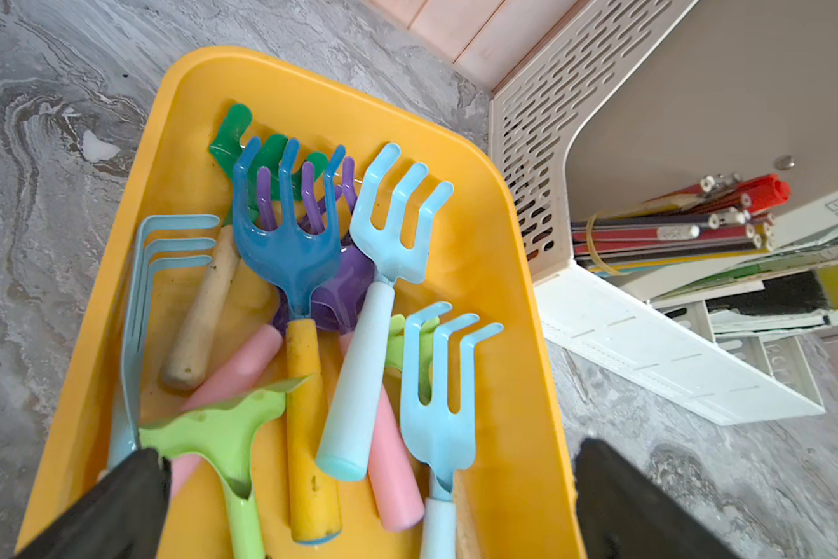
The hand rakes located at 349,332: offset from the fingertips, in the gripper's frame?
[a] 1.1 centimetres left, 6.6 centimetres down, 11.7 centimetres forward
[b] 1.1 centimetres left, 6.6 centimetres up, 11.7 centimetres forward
[a]
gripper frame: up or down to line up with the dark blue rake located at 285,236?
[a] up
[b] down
[b]
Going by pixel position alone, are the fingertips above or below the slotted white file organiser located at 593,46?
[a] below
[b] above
[a]
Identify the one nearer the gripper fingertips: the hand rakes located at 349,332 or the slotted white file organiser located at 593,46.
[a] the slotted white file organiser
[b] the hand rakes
[b]
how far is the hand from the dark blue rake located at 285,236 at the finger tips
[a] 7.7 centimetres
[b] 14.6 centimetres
[b]
